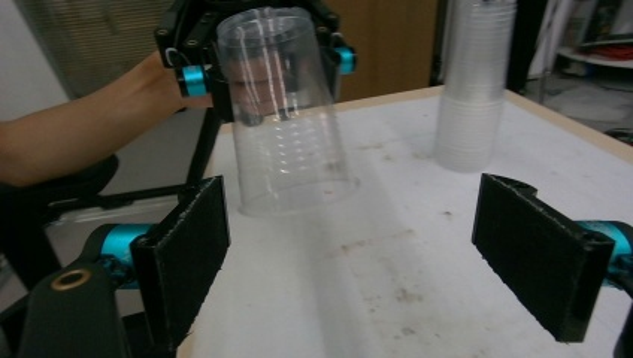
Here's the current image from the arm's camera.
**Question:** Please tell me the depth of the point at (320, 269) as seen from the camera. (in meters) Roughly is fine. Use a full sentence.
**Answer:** The point at (320, 269) appears at a camera distance of 0.30 meters.

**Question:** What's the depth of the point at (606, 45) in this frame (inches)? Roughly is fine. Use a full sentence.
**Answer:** The estimated depth of the point at (606, 45) from the camera is 85 inches.

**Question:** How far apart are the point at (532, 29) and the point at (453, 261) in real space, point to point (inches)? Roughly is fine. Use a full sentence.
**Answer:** Measured in 3D, the distance from the point at (532, 29) to the point at (453, 261) is 52 inches.

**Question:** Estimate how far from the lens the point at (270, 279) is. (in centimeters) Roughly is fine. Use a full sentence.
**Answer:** The z-distance from the camera to the point at (270, 279) is 29 centimeters.

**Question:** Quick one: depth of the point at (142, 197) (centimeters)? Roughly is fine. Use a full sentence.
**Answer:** The distance between the lens and the point at (142, 197) is 152 centimeters.

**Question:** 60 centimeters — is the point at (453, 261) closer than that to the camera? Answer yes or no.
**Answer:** yes

